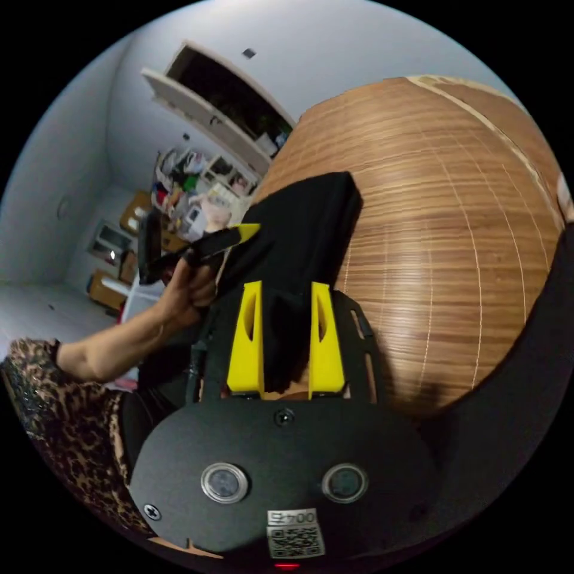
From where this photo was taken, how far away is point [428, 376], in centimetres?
13.5 cm

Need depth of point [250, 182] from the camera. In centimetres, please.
230.6 cm

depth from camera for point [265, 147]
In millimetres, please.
2396 mm

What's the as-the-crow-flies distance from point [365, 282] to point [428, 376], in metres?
0.148 m

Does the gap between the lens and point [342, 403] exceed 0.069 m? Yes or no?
no

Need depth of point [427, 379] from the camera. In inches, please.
5.3 in

